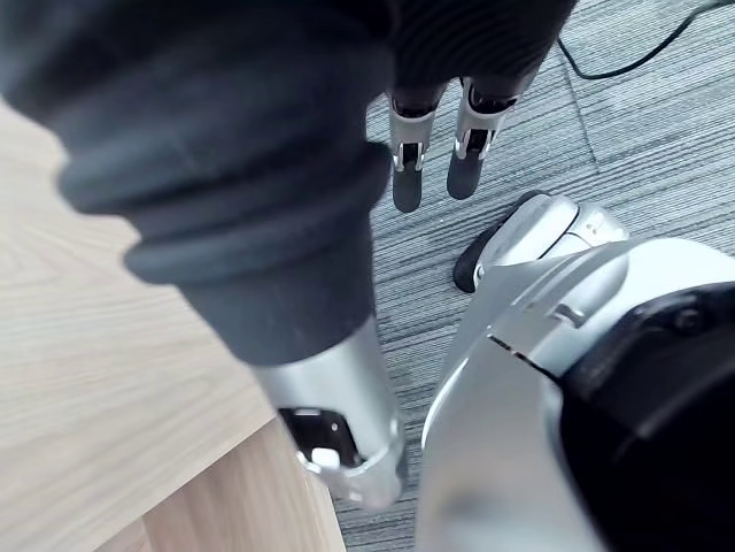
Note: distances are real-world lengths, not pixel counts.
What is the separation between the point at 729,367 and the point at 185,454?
41.0 centimetres

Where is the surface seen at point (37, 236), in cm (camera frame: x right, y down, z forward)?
(-26.6, -4.5, 28.8)

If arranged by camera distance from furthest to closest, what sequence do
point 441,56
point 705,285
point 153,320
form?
point 153,320 → point 705,285 → point 441,56

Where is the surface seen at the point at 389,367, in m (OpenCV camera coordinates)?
(0.058, 0.136, 0.616)

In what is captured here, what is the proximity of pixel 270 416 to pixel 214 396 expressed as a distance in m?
0.119

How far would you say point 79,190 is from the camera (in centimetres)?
4.0

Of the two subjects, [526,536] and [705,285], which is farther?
[705,285]

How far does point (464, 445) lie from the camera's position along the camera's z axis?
11.4cm

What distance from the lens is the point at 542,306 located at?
14.1 centimetres

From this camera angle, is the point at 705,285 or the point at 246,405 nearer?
the point at 705,285

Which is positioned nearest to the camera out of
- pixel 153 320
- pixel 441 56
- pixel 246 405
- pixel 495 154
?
pixel 441 56

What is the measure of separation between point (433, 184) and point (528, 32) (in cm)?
55.3

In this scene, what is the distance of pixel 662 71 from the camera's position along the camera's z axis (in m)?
0.502

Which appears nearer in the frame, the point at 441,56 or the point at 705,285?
the point at 441,56

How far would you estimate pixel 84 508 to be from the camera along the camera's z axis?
0.258 metres

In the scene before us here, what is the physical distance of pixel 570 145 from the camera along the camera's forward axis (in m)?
0.538

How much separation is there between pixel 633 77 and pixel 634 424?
0.643 metres

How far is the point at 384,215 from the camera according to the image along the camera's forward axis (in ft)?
2.009

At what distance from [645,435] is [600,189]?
561mm

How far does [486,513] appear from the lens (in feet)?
0.312

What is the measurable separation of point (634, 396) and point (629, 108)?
2.003ft

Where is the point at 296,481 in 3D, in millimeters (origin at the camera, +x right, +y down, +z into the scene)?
(-102, 323, 591)

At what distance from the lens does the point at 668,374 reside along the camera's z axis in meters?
0.098
